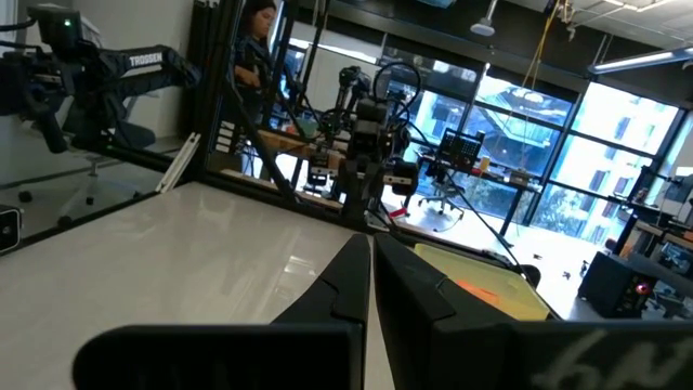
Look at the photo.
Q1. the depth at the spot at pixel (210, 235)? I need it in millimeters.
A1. 547 mm

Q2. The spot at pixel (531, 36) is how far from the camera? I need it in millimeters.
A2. 4035 mm

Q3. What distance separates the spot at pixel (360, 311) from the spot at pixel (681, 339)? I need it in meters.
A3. 0.042 m

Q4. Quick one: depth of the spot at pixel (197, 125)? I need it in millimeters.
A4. 737 mm

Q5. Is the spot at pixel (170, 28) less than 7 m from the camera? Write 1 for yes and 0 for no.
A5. 1

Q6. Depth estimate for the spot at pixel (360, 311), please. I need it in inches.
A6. 2.4 in

